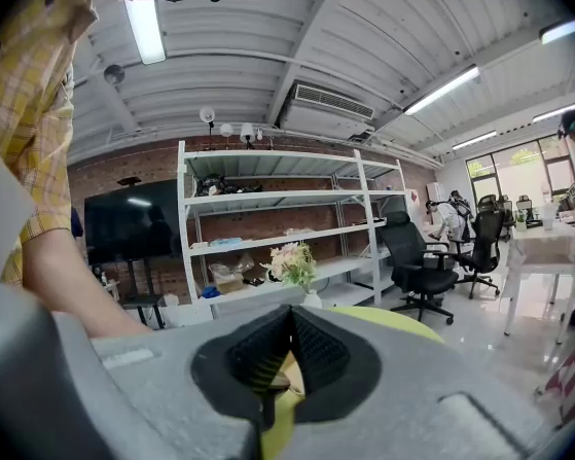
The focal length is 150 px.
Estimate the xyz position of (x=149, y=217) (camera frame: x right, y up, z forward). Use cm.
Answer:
(-138.7, 12.6, 126.8)

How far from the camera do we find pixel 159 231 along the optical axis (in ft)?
4.258

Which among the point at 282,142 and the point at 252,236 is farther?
the point at 282,142

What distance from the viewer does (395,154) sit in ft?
10.372

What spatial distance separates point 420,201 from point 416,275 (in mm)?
3794

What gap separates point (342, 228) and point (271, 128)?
72.61 inches

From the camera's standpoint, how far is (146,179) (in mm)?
1645

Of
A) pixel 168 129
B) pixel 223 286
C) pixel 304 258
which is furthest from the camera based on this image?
pixel 168 129

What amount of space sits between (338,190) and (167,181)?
1.885 metres

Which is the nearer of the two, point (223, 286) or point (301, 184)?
point (223, 286)

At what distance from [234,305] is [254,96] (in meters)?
2.905

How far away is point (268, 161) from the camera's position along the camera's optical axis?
168.1 centimetres

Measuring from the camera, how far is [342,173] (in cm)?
243.1

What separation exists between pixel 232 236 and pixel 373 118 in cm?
332.0

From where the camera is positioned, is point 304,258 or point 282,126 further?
point 282,126

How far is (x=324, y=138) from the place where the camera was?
8.005 ft

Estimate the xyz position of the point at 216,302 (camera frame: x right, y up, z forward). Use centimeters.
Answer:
(-61.8, -62.8, 122.0)

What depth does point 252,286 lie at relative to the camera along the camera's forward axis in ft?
4.788

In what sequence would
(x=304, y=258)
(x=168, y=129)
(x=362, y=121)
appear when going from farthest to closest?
(x=362, y=121) > (x=168, y=129) > (x=304, y=258)

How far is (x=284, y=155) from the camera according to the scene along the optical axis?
1580mm

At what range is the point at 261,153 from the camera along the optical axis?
4.842ft

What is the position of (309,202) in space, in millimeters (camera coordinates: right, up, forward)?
(308, 397, 2193)

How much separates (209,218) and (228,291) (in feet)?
3.416
